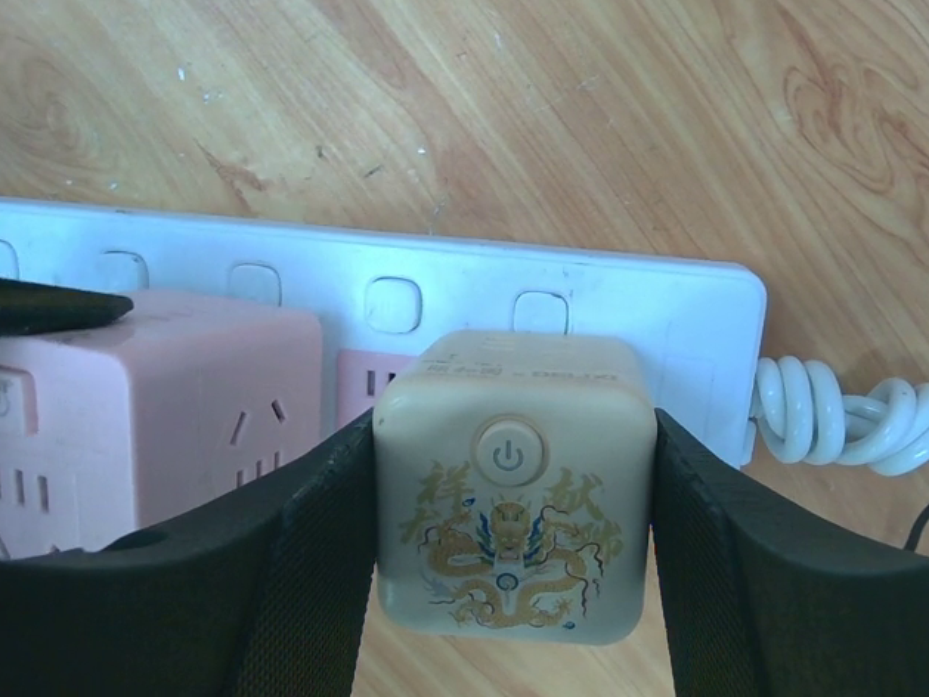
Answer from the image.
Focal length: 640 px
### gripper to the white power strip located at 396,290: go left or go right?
The answer is left.

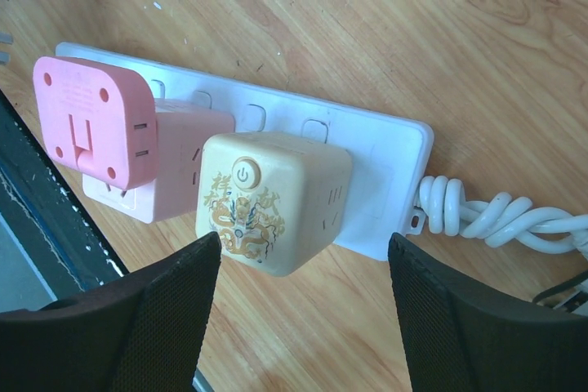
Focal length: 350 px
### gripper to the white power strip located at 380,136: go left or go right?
The answer is right.

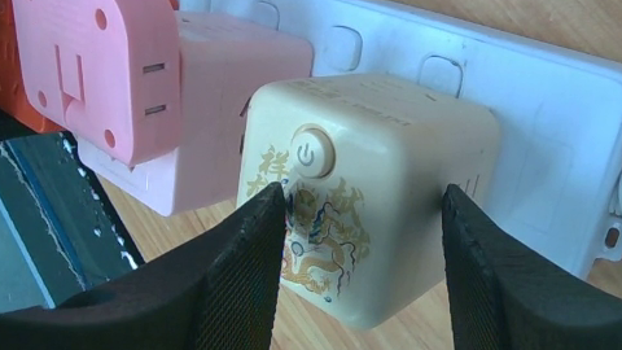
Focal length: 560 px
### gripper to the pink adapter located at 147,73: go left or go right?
The answer is left.

